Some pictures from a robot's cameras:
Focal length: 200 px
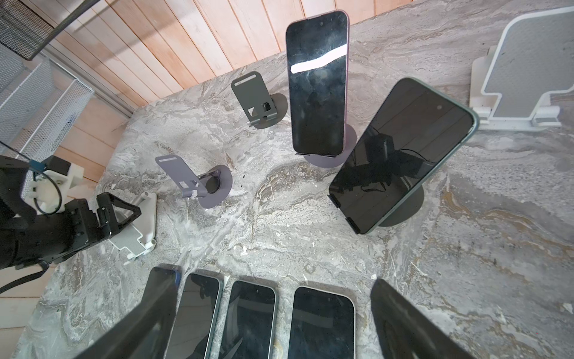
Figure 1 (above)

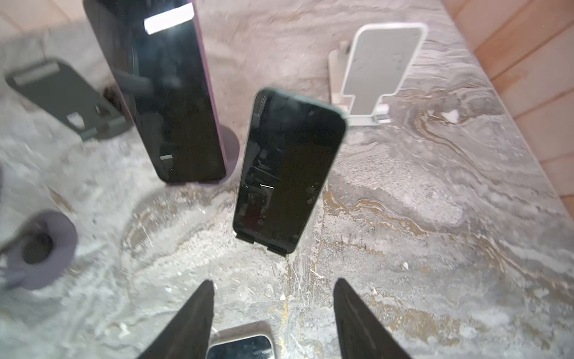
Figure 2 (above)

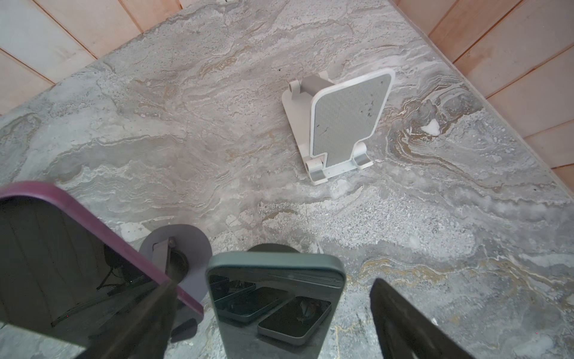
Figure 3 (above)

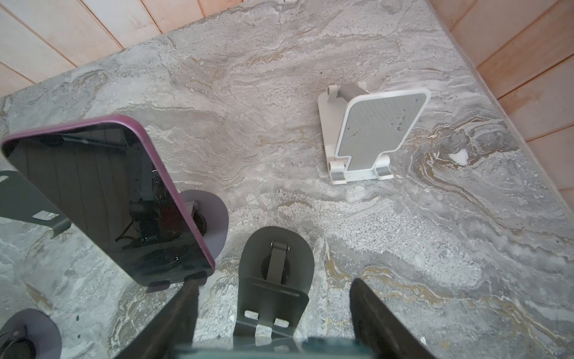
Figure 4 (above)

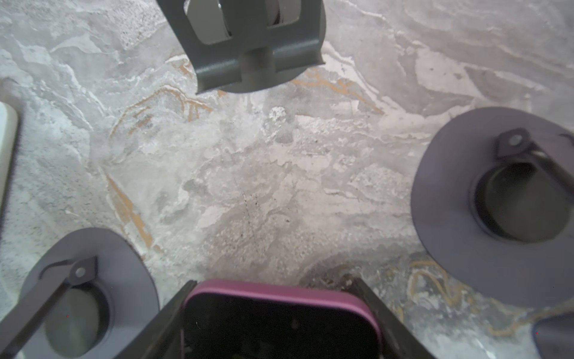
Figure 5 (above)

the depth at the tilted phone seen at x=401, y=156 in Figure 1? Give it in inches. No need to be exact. Approx. 7 inches.
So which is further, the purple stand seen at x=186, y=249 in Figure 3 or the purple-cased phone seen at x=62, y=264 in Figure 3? The purple stand.
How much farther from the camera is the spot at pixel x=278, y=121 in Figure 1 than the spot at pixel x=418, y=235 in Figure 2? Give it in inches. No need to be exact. 6 inches.
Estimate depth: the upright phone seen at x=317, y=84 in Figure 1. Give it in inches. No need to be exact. Approx. 9 inches.
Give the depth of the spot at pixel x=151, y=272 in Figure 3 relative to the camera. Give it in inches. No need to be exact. Approx. 5 inches.
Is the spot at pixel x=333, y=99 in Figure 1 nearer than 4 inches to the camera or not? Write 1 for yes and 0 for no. 0
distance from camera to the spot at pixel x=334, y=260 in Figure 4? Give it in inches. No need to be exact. Approx. 9 inches.
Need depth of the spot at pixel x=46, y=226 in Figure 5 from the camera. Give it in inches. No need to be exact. Approx. 5 inches.
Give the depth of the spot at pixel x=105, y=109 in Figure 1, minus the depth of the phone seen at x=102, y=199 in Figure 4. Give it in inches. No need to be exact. 23 inches.
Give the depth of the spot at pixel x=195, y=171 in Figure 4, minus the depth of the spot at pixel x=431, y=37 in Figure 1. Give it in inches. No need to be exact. -3 inches.
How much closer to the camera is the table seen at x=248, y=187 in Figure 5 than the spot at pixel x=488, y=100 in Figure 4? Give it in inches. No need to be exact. 6 inches.
